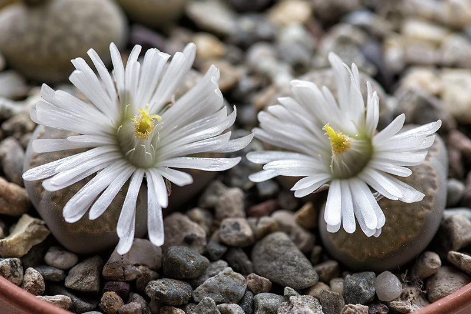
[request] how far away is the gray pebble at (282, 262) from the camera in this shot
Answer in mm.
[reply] 107 millimetres
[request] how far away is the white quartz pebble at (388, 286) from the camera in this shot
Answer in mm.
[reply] 102 millimetres
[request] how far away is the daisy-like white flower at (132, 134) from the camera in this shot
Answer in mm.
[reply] 106 millimetres
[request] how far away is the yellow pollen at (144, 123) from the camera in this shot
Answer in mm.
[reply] 105 millimetres
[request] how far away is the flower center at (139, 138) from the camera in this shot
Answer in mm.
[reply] 104 millimetres
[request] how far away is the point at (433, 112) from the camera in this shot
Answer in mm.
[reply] 125 millimetres
